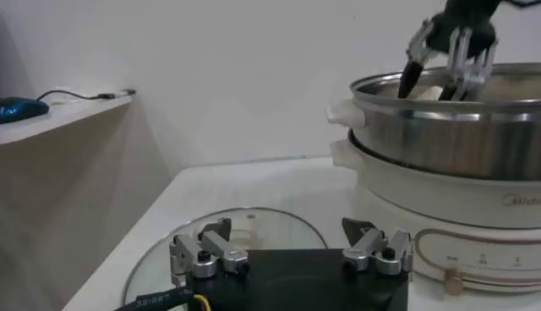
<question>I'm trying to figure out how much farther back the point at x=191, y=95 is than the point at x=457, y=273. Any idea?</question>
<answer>About 384 millimetres</answer>
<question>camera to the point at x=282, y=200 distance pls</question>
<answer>About 545 millimetres</answer>
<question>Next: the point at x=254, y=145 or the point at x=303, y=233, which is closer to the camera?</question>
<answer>The point at x=303, y=233</answer>
